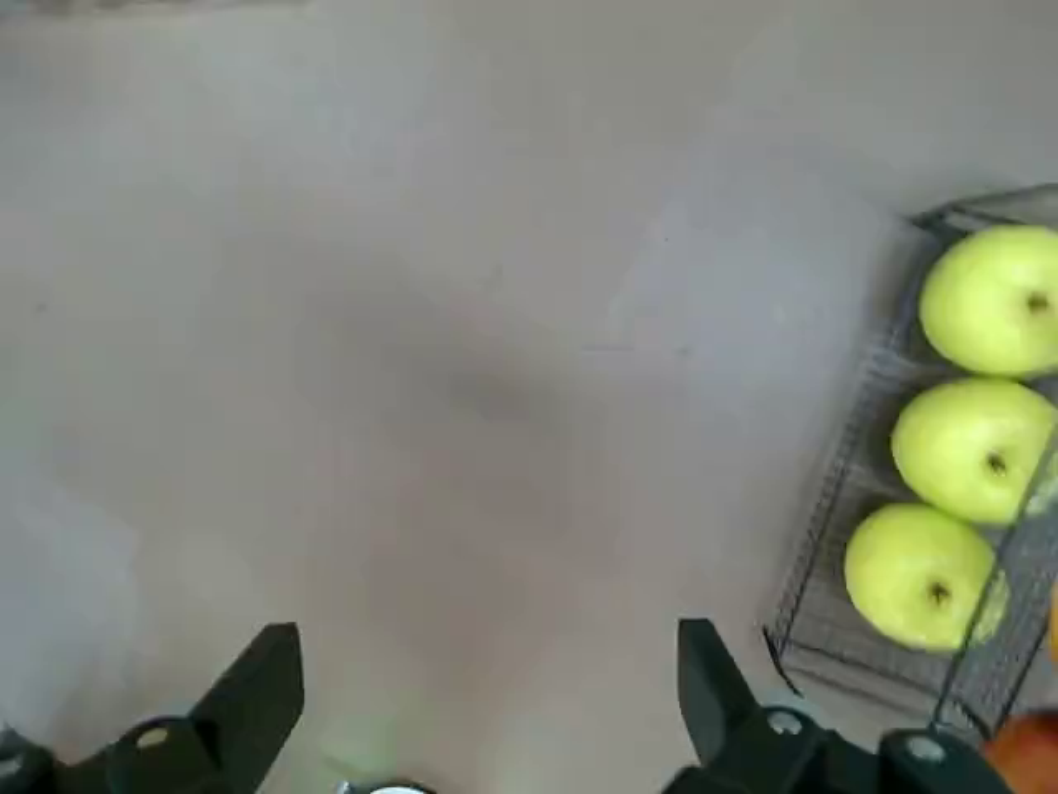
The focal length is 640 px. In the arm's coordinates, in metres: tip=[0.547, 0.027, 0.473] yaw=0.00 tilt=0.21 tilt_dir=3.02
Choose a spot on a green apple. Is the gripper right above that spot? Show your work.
Green apple: at (919, 563)
Spot straight below the gripper: (623, 414)
Gap right in the picture ≈ 0.229 m
Gap up in the picture ≈ -0.102 m
Picture right, in the arm's axes = (cos(yaw), sin(yaw)) = (cos(0.00), sin(0.00)) = (1.000, 0.000)
Picture up, in the arm's axes = (-sin(yaw), cos(yaw)) = (0.000, 1.000)
Move = gap right * picture right + gap up * picture up = 0.229 * (1.000, 0.000) + (-0.102) * (0.000, 1.000) = (0.229, -0.102) m
New position = tip + move = (0.547, 0.027) + (0.229, -0.102) = (0.776, -0.075) m
Distance to move = sqrt(0.229^2 + (-0.102)^2) = 0.251 m
Lined up (within 0.02 m)? 0.251 >= 0.02, so no
